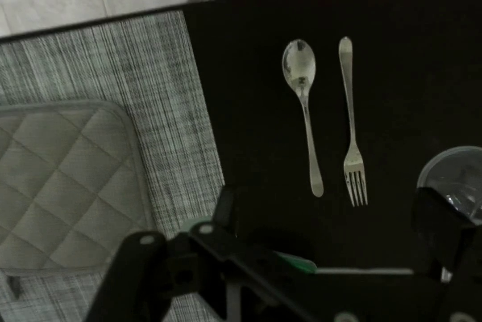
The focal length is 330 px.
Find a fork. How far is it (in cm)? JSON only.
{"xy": [355, 175], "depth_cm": 37.2}
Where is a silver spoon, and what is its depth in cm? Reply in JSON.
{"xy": [299, 63], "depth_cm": 33.2}
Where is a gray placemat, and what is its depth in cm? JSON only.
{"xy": [122, 63], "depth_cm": 33.5}
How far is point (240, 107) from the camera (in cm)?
35.2
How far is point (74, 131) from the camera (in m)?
0.351
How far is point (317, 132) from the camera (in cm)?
35.9
